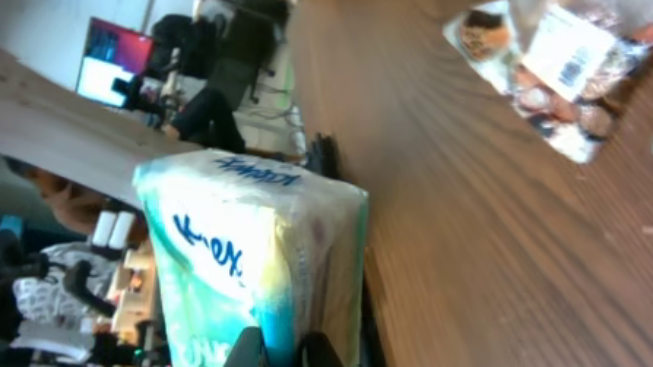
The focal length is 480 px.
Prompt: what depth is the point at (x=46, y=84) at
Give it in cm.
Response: Looks like 34.5 cm.

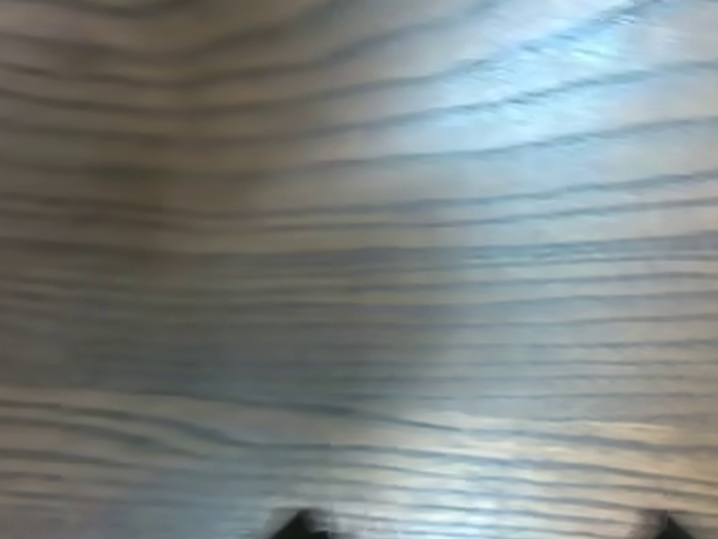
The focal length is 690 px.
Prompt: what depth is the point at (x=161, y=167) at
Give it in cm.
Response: Looks like 18.1 cm.

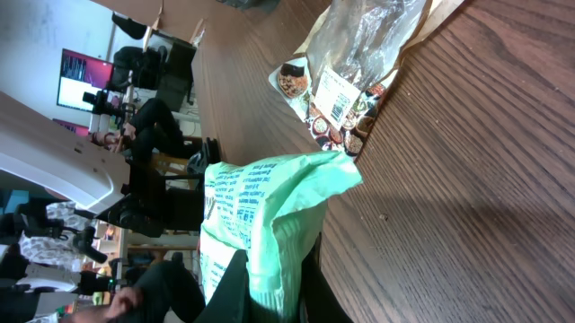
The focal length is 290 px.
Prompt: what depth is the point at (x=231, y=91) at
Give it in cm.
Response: Looks like 56.1 cm.

